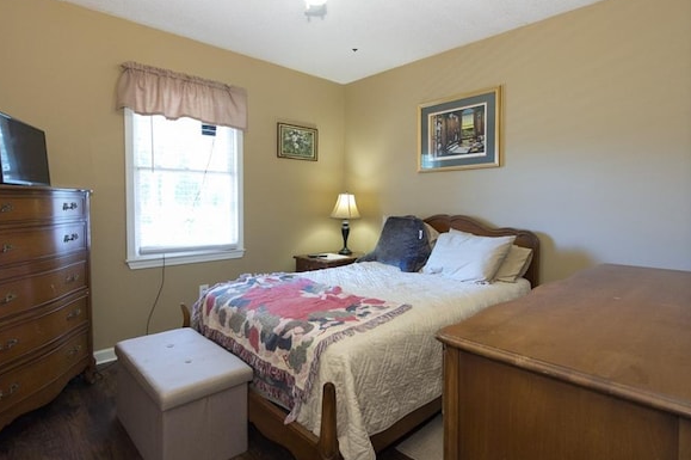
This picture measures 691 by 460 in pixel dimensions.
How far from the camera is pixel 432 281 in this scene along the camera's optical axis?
272cm

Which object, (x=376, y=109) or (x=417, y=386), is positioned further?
(x=376, y=109)

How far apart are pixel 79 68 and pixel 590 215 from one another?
12.7 feet

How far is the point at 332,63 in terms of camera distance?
382cm

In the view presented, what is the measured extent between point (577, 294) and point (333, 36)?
2750 mm

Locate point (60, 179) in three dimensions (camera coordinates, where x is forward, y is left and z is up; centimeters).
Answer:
(274, 204, 36)

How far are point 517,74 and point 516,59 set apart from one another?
0.41 feet

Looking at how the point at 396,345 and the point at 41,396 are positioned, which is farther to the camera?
the point at 41,396

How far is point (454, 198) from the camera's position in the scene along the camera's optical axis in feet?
11.6

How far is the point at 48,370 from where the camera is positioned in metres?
2.13

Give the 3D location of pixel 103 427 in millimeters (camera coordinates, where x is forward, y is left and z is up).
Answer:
(2108, 1326, -1077)

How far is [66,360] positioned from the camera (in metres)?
2.30

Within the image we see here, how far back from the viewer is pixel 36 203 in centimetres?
204

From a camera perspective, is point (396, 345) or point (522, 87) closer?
point (396, 345)

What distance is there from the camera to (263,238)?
12.7 feet

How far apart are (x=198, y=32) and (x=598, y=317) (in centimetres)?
338

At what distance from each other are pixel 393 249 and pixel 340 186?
4.76ft

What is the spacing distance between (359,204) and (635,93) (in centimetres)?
263

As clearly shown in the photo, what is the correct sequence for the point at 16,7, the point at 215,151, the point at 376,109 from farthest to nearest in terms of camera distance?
the point at 376,109 → the point at 215,151 → the point at 16,7

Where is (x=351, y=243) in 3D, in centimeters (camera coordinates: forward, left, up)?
(452, -7, -15)

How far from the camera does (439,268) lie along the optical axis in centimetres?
297

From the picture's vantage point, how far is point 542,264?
3.02 metres

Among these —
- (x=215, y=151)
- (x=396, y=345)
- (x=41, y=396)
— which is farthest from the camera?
(x=215, y=151)
